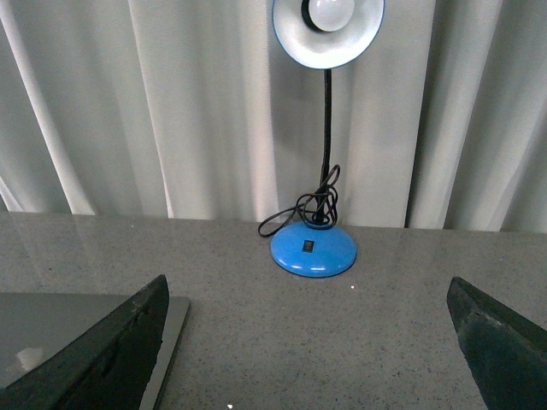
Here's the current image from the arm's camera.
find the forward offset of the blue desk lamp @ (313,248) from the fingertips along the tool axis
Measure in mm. Around 346 millimetres
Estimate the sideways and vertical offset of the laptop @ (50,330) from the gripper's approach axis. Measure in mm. Left 279 millimetres; down 262 millimetres
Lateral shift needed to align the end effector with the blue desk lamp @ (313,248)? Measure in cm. Right 5.1 centimetres
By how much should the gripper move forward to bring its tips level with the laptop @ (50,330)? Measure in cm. Around 20.3 centimetres
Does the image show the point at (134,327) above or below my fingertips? Below
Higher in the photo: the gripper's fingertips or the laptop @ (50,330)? The gripper's fingertips
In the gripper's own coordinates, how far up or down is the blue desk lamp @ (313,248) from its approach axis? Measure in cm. Down 24.5 centimetres
